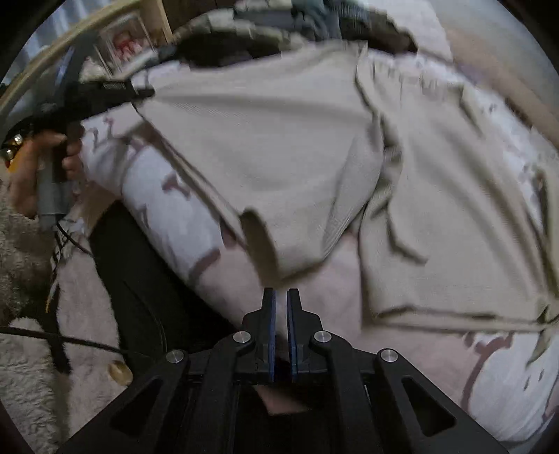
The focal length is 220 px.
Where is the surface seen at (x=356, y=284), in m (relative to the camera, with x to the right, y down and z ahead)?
(0.055, 0.032, 0.149)

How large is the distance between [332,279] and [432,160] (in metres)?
0.20

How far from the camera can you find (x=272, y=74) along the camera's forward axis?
0.953 ft

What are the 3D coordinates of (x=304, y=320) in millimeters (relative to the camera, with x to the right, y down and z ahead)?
(10, 35, 89)

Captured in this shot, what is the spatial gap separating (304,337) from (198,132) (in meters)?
0.25

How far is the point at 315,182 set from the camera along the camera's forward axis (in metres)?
0.18

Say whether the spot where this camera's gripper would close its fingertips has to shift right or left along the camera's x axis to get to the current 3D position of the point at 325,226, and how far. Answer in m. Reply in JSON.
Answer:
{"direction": "right", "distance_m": 0.032}

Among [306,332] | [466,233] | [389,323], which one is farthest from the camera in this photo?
[466,233]

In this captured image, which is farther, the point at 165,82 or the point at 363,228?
the point at 165,82

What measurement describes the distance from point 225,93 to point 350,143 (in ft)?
0.64

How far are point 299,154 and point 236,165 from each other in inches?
2.51

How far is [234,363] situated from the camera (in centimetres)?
6.2

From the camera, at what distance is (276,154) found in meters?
0.20

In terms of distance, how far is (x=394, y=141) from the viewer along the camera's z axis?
208 mm

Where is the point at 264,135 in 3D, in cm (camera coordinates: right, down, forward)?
(-1.9, -11.5, 21.8)

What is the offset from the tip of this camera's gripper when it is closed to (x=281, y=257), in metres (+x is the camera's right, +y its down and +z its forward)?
(-0.001, -0.024, 0.020)

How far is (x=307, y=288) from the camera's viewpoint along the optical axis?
6.01 inches

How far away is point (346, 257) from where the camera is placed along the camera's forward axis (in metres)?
0.16

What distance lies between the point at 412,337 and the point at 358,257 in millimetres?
77

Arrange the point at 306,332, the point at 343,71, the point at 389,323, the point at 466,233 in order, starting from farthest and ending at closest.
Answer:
1. the point at 343,71
2. the point at 466,233
3. the point at 389,323
4. the point at 306,332

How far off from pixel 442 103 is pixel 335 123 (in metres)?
0.29

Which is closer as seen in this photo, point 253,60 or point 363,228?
point 363,228

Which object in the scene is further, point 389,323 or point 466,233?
point 466,233

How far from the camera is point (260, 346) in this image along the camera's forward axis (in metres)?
0.07

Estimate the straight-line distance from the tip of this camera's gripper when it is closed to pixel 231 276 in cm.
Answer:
5.4

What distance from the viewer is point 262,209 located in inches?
6.73

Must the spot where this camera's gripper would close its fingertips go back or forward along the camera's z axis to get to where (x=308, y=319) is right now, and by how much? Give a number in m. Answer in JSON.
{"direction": "back", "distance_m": 0.040}
